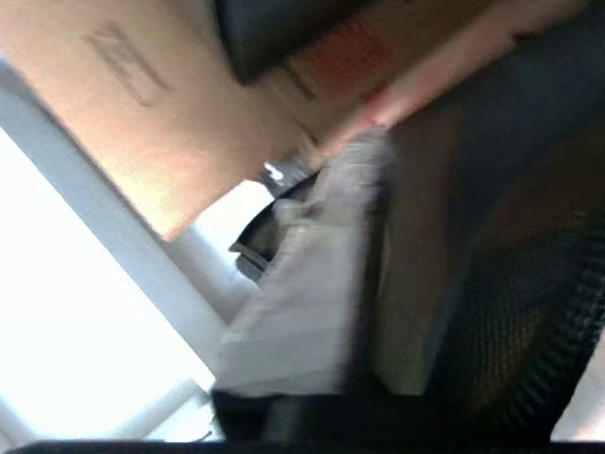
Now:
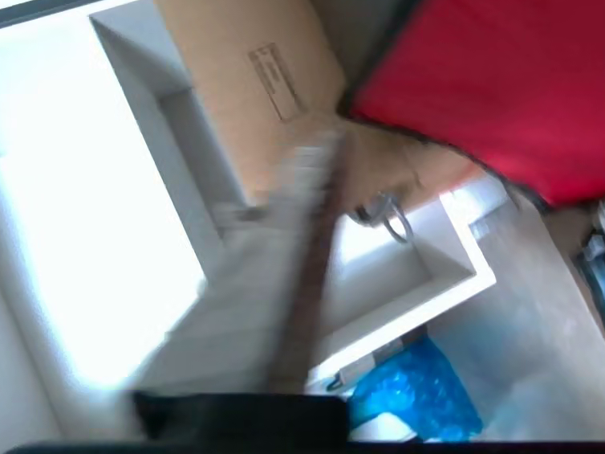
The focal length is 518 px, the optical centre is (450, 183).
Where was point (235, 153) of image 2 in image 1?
[102, 152]
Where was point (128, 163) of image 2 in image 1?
[34, 189]
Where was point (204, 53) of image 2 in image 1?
[34, 49]
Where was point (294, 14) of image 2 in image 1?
out of view
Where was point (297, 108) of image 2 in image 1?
[159, 88]
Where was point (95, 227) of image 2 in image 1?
[18, 264]
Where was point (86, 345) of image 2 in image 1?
[45, 384]
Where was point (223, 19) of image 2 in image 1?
[46, 6]
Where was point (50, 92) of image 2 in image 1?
out of view
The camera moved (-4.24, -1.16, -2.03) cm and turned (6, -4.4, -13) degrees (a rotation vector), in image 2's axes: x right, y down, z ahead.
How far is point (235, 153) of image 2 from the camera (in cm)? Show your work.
Same point in image 1: (102, 152)
Lens distortion: small
Without the rotation = (102, 152) rotated by (-6, 4.4, 13) degrees = (168, 137)
Parallax in x = 168 - 235 = -67 px
Pixels from centre = 168 - 450 = -282 px
Depth = (focal length · move right - pixels from centre · move ahead) / parallax = (518 · (-4.24) - (-282) · (-2.03)) / (-67) = (-2196.32 - 572.46) / (-67) = -2768.78 / (-67) = 41.3 cm
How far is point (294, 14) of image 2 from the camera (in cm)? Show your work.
Same point in image 1: out of view, so can't triangulate
Depth ≈ 42.9 cm
